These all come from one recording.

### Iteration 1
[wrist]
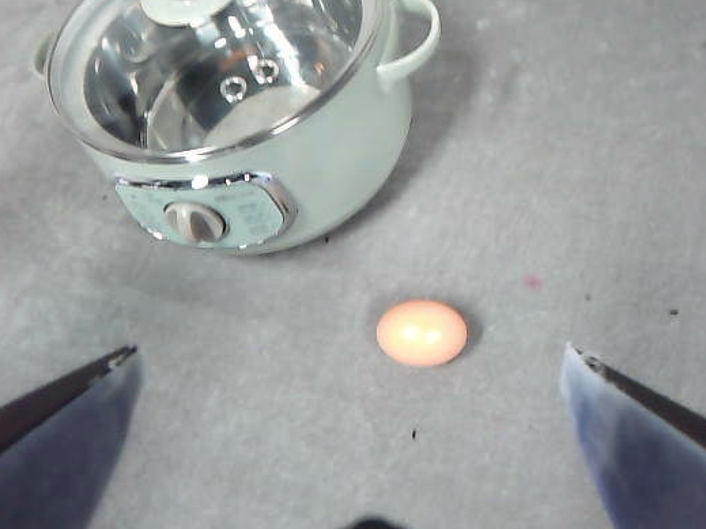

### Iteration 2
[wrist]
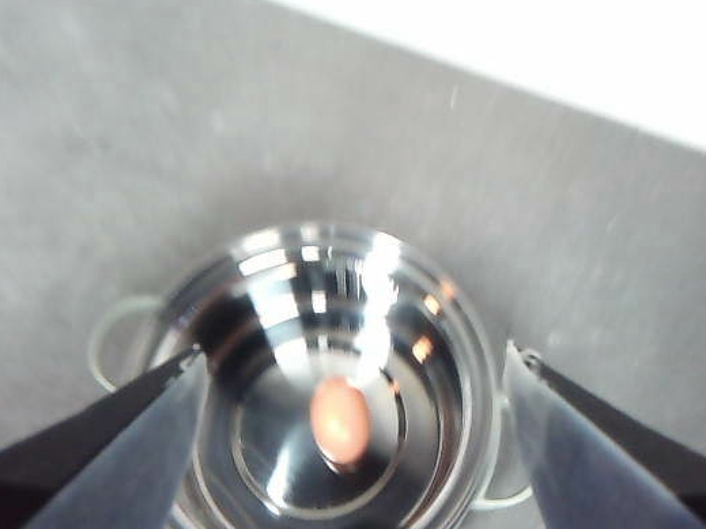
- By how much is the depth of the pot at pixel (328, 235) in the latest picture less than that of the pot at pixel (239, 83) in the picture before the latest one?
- 7.4 centimetres
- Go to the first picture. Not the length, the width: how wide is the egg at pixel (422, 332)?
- 6.0 centimetres
